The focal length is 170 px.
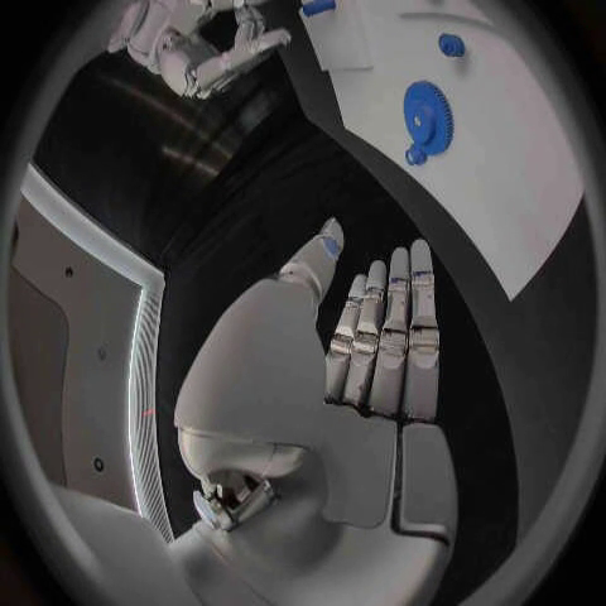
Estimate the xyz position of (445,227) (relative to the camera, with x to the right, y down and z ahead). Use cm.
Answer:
(18.7, -8.1, 17.4)

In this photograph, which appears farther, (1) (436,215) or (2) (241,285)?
(2) (241,285)

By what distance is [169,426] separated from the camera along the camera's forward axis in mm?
870

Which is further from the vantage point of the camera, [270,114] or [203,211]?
[203,211]

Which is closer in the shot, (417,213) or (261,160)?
(417,213)

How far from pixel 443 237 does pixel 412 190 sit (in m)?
0.076

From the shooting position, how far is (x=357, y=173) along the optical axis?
82.4 cm

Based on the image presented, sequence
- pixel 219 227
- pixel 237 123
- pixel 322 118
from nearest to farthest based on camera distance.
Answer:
1. pixel 322 118
2. pixel 237 123
3. pixel 219 227

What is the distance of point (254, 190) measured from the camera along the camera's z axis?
1168 millimetres

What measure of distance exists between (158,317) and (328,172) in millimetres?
1716

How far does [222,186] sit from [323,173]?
0.870 meters

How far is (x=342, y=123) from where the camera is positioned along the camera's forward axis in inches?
11.37

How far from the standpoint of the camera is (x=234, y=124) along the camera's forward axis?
89.4cm

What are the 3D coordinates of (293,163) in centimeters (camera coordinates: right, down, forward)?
(-8.8, -81.8, 108.4)

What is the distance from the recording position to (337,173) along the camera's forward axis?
88.0 cm

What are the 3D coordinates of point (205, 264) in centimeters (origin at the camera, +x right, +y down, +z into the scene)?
(-76.7, -23.9, 115.9)

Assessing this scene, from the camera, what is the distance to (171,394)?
3.085 ft

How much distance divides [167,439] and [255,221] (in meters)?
1.413

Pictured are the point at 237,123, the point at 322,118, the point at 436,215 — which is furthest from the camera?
the point at 237,123

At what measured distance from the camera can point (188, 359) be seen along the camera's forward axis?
3.123ft

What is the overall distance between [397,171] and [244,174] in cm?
138.5

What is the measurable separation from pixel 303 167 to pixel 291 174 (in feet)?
0.317

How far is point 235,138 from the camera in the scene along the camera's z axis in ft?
3.198
